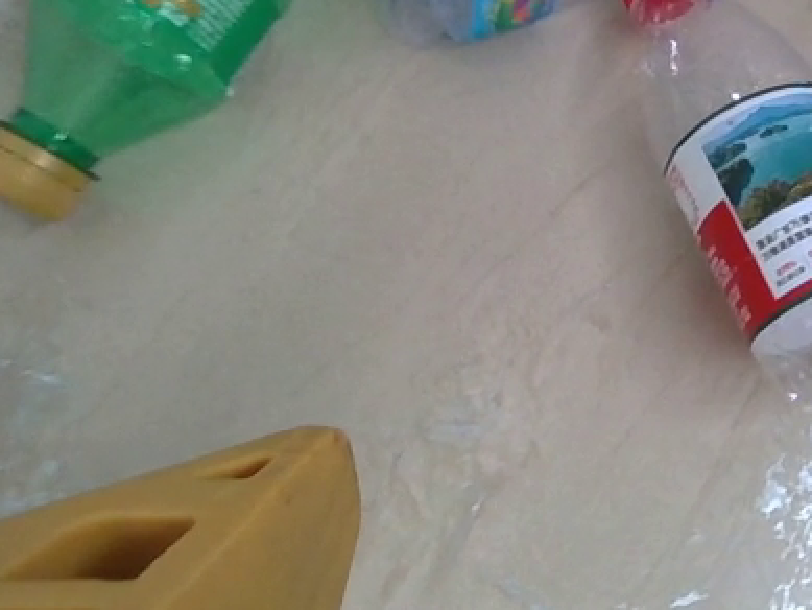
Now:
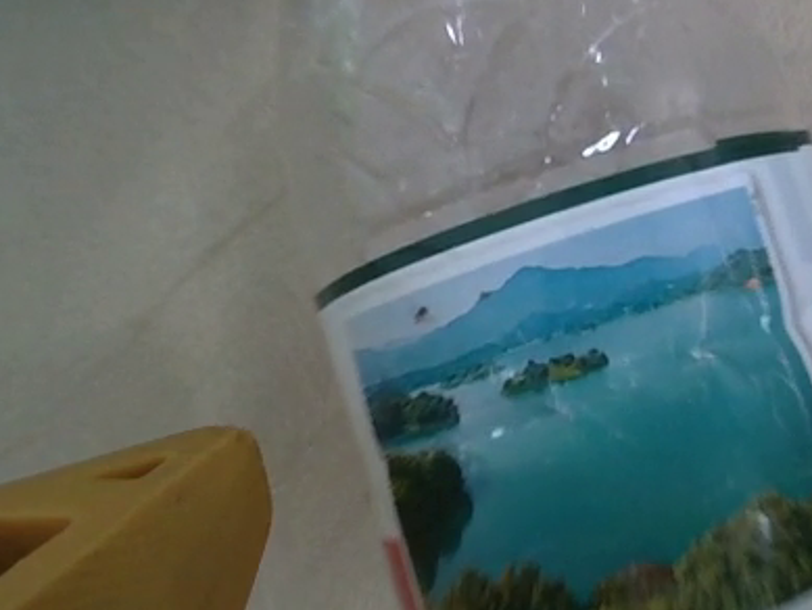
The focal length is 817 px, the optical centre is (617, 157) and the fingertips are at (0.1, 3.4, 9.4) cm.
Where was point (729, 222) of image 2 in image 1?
out of view
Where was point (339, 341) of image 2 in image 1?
[692, 148]
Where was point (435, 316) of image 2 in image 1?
[734, 123]
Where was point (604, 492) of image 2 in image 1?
[792, 158]
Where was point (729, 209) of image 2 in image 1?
[811, 97]
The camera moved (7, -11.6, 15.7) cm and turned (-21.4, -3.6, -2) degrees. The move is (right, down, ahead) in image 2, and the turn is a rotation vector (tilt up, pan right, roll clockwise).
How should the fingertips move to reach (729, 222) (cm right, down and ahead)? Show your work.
In image 1: out of view, so can't triangulate
Depth: about 7.6 cm
Right of the camera = (x - centre x) * depth / focal length = (729 - 617) * 7.6 / 817 = 1.0 cm
Down from the camera = (y - centre y) * depth / focal length = (222 - 157) * 7.6 / 817 = 0.6 cm
From the fingertips = (right, down, depth) - fingertips = (1.0, 0.6, 7.6) - (0.1, 3.4, 9.4) = (0.9, -2.8, -1.8) cm
Between the fingers? no
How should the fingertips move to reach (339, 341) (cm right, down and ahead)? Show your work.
In image 1: (692, 148)
Lens distortion: small
With the camera's turn undone = (692, 148) rotated by (21.4, 3.6, 2) degrees = (759, -171)
Parallax in y = -171 - 341 = -512 px
Pixels from centre = -171 - 157 = -328 px
Depth = (focal length * move down - pixels from centre * move ahead) / parallax = (817 * (-11.6) - (-328) * 15.7) / (-512) = (-9477.2 - (-5149.6)) / (-512) = -4327.6 / (-512) = 8.5 cm
Right of the camera = (x - centre x) * depth / focal length = (339 - 617) * 8.5 / 817 = -2.9 cm
Down from the camera = (y - centre y) * depth / focal length = (341 - 157) * 8.5 / 817 = 1.9 cm
From the fingertips = (right, down, depth) - fingertips = (-2.9, 1.9, 8.5) - (0.1, 3.4, 9.4) = (-3.0, -1.5, -0.9) cm
Between the fingers? maybe
